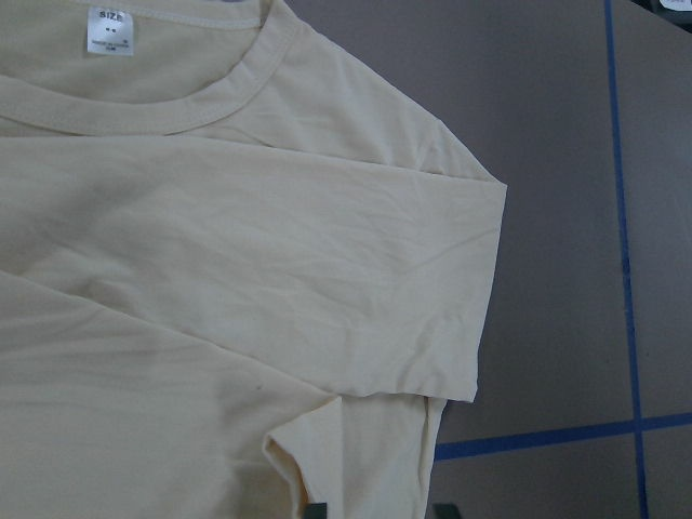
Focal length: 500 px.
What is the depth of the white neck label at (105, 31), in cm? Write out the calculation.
Physical size ≈ 2.1 cm
Endpoints: (87, 31), (133, 31)
Apparent size = 133 - 87 = 46 px
Distance = focal length * physical size / apparent size = 500 * 2.1 / 46 = 22.8 cm
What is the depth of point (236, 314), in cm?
25.7
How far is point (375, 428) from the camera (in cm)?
28.6
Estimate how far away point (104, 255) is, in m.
0.231
